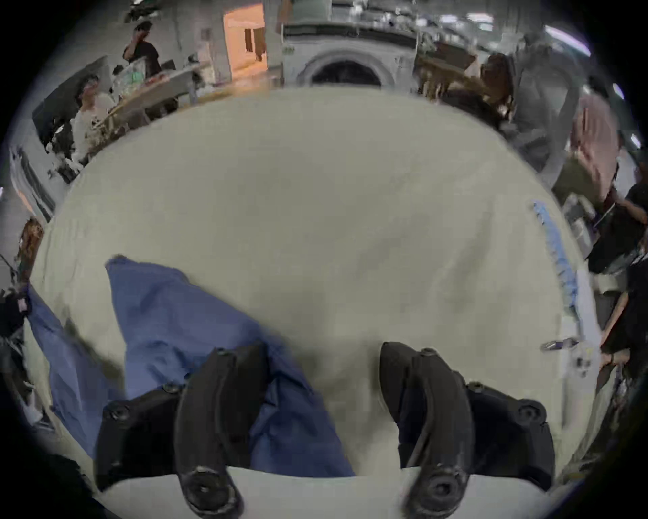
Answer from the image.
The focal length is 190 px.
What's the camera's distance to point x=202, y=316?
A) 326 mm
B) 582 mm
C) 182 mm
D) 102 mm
D
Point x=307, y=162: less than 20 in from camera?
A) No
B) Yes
B
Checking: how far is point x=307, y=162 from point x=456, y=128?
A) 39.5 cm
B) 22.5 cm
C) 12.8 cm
A
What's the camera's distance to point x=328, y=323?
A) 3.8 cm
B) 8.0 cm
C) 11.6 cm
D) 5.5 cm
C
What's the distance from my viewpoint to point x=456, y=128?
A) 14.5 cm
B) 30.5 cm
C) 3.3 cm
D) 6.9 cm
B
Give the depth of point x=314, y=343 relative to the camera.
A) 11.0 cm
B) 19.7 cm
A
